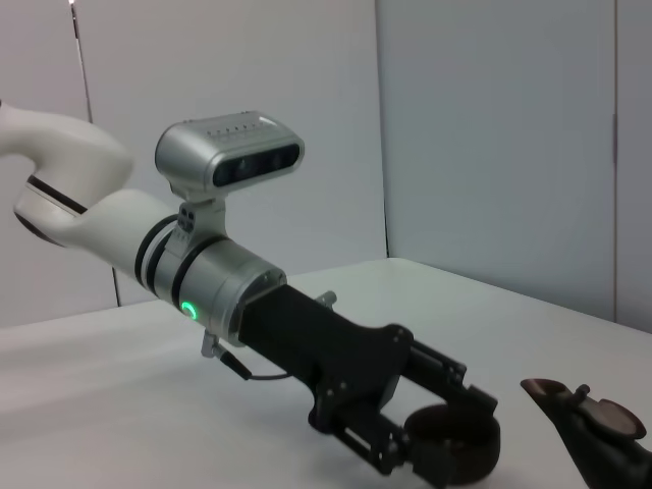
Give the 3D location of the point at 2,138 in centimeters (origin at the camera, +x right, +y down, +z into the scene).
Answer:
(-22.7, -7.4, 42.9)

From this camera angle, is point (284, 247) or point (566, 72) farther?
point (284, 247)

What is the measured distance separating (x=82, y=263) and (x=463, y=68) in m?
0.526

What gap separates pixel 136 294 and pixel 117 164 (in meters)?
0.387

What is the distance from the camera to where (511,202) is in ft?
2.374

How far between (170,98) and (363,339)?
1.779ft

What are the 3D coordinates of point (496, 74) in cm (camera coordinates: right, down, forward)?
(18.7, -19.5, 70.9)

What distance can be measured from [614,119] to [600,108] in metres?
0.020

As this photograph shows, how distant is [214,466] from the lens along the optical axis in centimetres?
40.2

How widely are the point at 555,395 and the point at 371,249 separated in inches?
26.65

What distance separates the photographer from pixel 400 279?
0.829 meters

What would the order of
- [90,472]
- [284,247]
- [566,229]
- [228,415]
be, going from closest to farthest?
[90,472], [228,415], [566,229], [284,247]

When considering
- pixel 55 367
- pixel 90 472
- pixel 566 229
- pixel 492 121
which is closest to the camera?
pixel 90 472

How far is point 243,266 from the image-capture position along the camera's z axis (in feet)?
1.257

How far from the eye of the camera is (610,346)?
0.551 meters

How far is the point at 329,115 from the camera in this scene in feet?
2.870

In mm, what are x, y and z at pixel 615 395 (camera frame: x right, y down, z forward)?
(209, 111, 460)

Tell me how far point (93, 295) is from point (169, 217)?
42.6 centimetres

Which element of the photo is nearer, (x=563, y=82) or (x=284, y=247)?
(x=563, y=82)

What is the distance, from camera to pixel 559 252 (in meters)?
0.676

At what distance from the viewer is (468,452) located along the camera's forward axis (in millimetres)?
355

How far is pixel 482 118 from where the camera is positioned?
0.741 meters

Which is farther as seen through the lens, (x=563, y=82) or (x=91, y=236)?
(x=563, y=82)
